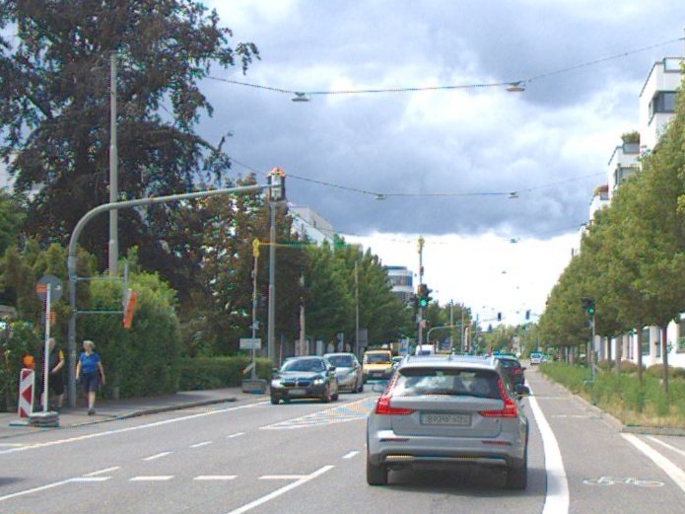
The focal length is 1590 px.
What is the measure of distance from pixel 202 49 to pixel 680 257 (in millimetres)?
40965

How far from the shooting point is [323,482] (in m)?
18.3

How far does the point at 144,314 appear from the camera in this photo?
50.6 metres

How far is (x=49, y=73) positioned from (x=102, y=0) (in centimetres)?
406

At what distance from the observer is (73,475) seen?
20.4 metres

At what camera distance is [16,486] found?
18820 millimetres

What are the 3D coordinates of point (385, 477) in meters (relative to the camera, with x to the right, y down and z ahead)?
(0.49, 2.36, 17.76)

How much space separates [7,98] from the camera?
67189 millimetres

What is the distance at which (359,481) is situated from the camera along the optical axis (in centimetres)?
1846

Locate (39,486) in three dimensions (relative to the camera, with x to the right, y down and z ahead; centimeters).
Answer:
(-353, 256, 1879)

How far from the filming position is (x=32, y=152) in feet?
217

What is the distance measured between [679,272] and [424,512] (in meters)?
18.2

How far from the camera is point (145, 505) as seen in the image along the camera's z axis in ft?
52.4

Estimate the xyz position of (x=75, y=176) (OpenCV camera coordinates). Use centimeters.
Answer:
(-1128, -322, 6872)

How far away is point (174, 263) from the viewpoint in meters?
67.4
